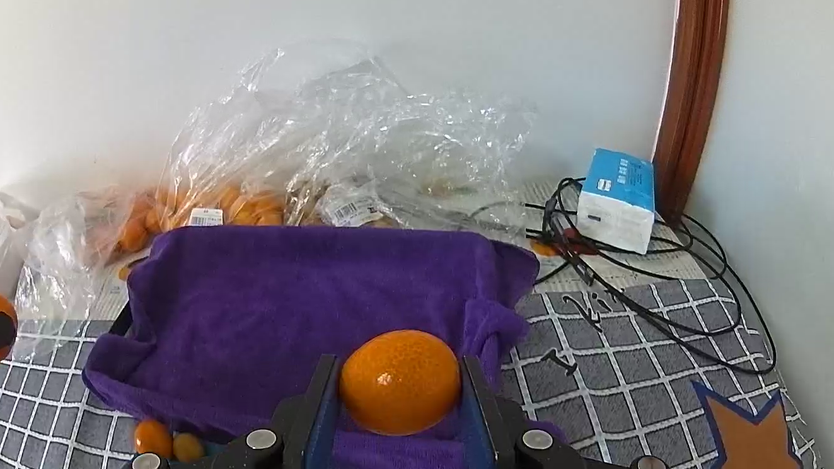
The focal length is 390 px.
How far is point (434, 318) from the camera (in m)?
0.320
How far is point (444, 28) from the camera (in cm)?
38.7
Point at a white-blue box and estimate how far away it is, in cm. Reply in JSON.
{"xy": [617, 195], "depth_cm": 36.0}
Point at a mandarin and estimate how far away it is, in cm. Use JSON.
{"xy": [399, 382], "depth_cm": 10.1}
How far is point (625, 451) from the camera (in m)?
0.216
